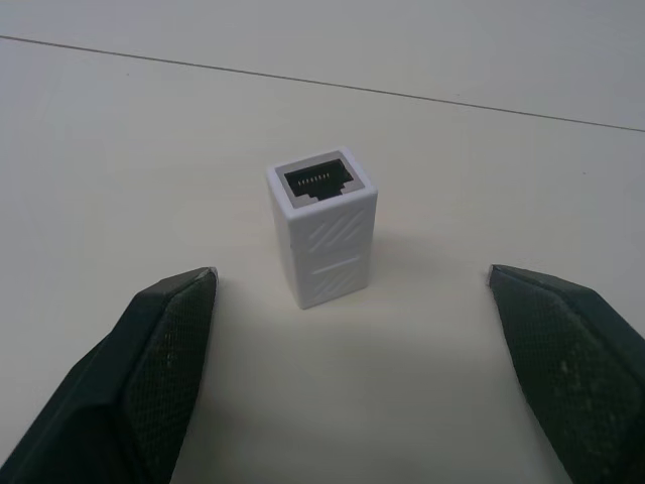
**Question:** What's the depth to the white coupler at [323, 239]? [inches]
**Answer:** 3.5 inches.

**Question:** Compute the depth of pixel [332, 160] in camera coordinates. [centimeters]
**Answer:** 9.1 centimeters.

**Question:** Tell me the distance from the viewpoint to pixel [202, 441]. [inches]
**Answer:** 3.3 inches.

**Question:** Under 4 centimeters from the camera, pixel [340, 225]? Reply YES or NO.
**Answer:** NO.

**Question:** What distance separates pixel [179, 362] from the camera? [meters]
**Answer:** 0.073 meters.

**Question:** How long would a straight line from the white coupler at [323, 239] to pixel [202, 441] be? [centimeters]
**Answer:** 5.0 centimeters.

